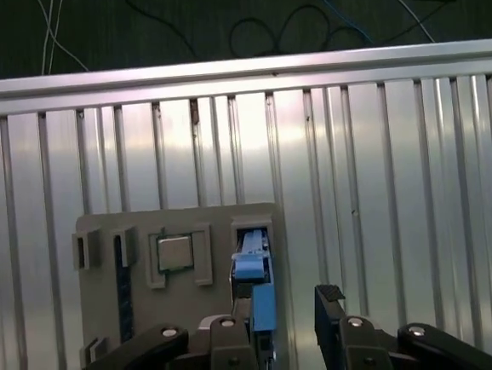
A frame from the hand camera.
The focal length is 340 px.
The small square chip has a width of three centimetres.
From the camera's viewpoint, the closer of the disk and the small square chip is the disk.
